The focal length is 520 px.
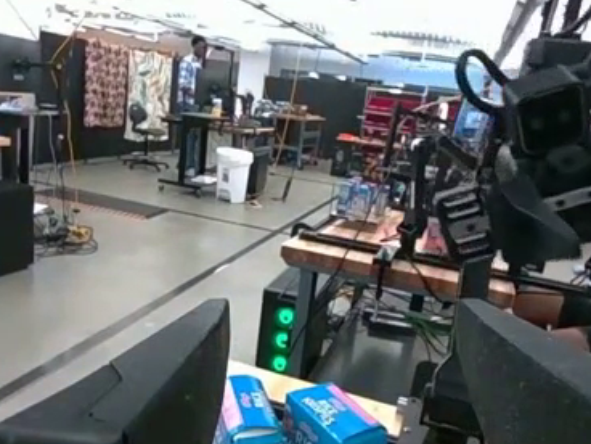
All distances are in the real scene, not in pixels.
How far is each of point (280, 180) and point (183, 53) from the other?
1.736 meters

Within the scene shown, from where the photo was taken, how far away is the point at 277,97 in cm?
557.4

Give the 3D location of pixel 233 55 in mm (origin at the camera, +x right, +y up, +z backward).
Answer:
(-638, 1714, -5413)

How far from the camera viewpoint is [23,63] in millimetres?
3594

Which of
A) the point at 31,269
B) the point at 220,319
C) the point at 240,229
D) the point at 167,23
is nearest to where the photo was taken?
the point at 220,319

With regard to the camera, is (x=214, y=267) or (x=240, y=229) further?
(x=240, y=229)

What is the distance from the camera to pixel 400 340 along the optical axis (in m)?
2.659

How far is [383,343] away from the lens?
2660mm

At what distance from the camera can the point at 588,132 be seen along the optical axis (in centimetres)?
34.3

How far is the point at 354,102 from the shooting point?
217.13 inches

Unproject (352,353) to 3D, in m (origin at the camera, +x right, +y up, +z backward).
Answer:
(0.280, -0.644, -2.541)

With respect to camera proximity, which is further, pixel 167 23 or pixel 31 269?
pixel 167 23

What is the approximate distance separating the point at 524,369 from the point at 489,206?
301 mm

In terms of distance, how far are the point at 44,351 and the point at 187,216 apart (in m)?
2.513

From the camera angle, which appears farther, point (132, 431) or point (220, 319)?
point (220, 319)

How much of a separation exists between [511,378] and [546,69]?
1.087 feet

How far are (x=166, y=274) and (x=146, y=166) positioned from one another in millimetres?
3022

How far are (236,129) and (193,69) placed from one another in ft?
2.442

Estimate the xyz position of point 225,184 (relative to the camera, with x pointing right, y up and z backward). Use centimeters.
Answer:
(-72.5, 38.9, -543.2)

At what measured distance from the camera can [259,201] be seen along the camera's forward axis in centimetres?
562.0

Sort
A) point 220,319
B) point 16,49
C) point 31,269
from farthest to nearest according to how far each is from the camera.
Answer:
point 16,49 > point 31,269 > point 220,319

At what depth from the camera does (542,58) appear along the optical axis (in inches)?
15.25

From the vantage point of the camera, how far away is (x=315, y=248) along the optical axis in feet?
5.739
